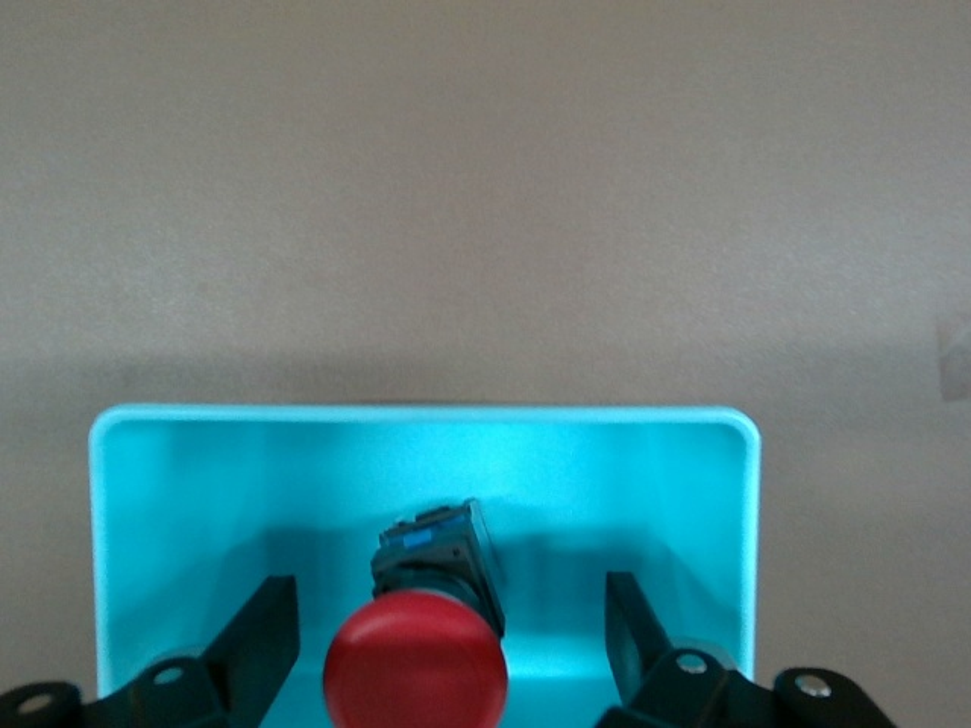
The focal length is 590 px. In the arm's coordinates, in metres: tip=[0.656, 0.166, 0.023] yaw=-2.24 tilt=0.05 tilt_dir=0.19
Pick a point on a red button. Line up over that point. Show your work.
Red button: at (414, 683)
Spot straight below the gripper: (453, 592)
Offset right in the image ≈ -0.004 m
Offset up in the image ≈ 0.000 m
Image right, in the arm's axes = (cos(yaw), sin(yaw)) = (cos(-2.24), sin(-2.24)) = (-0.620, -0.784)
Image up, in the arm's axes = (-sin(yaw), cos(yaw)) = (0.784, -0.620)
Move = offset right × image right + offset up × image up = -0.004 × (-0.620, -0.784) + 0.000 × (0.784, -0.620) = (0.002, 0.003) m
Target = tip + move = (0.656, 0.166) + (0.002, 0.003) = (0.658, 0.169) m
Distance to move = √(0.002² + 0.003²) = 0.004 m
Lined up before moving (within 0.02 m)? 0.004 < 0.02, so yes
